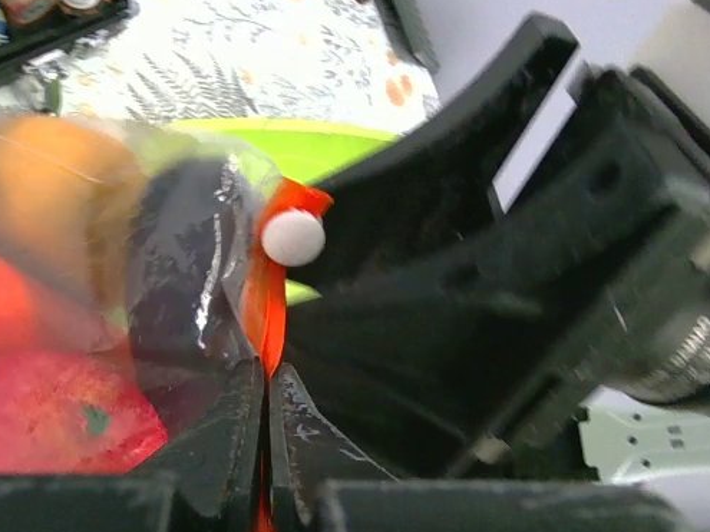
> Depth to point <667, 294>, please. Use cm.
12.5 centimetres
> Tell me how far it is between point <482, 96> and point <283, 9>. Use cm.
53.1 centimetres
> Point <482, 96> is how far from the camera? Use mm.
174 millimetres
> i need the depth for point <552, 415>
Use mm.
148 millimetres
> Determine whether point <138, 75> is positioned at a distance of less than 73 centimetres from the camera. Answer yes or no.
yes
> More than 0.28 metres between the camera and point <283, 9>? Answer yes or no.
yes
